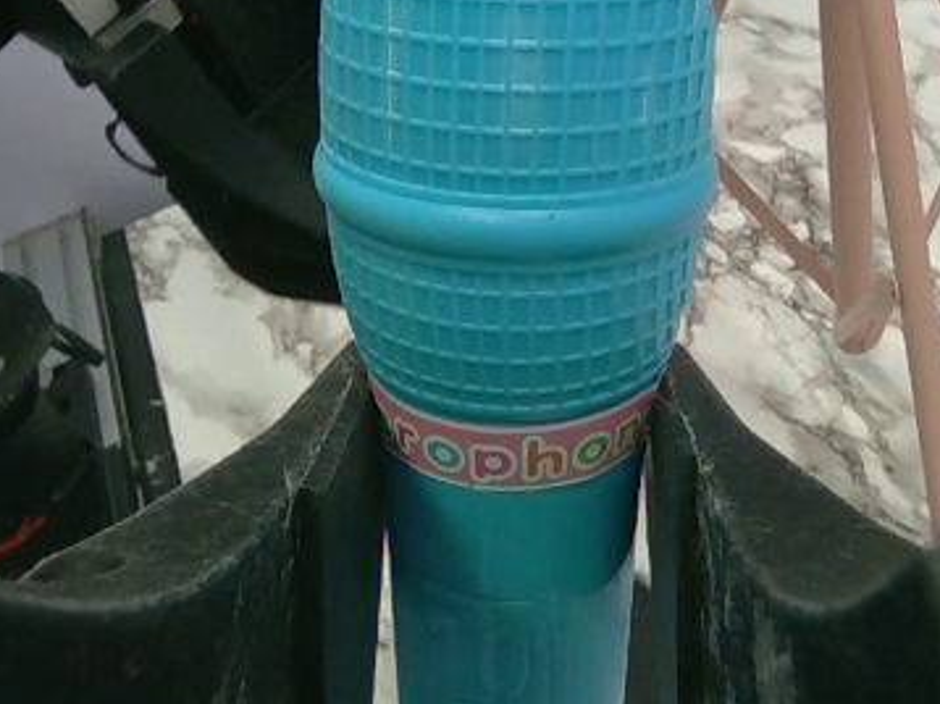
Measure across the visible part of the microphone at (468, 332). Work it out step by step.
True span: about 3.4 cm
Edge pixels: (355, 332), (676, 332)
Apparent span = 676 - 355 = 321 px
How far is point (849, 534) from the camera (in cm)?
7.8
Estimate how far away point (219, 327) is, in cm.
67.3
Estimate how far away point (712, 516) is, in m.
0.085
